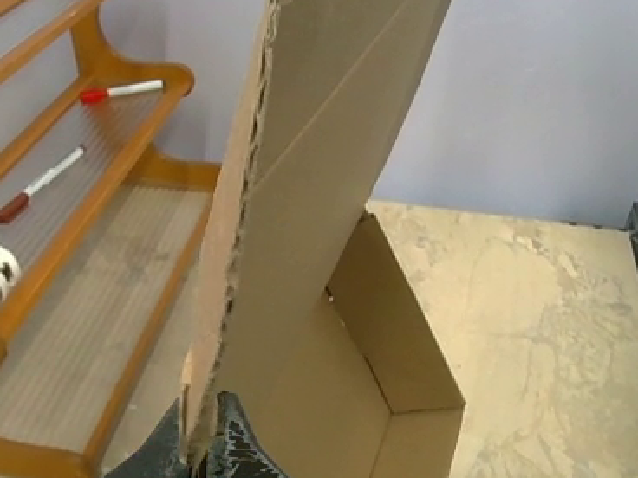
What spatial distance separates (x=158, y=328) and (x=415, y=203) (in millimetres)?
429

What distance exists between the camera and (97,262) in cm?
78.5

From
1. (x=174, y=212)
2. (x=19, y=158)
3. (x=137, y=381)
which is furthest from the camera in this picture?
(x=174, y=212)

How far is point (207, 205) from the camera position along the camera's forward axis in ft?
2.869

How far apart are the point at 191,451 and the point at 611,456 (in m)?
0.574

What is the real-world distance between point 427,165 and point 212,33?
1.074 feet

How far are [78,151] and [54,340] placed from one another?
0.197 meters

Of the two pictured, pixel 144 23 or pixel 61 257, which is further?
pixel 144 23

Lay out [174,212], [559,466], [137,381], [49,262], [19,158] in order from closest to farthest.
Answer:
1. [49,262]
2. [559,466]
3. [137,381]
4. [19,158]
5. [174,212]

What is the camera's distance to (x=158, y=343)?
0.677 meters

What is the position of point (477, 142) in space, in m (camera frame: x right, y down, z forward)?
(0.198, -0.120, 0.896)

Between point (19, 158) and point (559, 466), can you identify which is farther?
point (19, 158)

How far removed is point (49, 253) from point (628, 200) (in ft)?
2.346

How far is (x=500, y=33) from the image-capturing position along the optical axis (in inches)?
32.09

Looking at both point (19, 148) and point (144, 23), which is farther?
point (144, 23)

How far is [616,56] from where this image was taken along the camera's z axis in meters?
0.808

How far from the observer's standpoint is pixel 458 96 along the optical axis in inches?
34.09

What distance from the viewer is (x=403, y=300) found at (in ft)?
1.488

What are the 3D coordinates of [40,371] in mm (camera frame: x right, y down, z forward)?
(-277, 131, 639)

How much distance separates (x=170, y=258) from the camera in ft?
2.611

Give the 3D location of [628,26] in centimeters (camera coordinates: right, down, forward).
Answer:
(33.2, -22.8, 78.9)

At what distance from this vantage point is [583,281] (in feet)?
2.578

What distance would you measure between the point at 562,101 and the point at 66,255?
0.607m
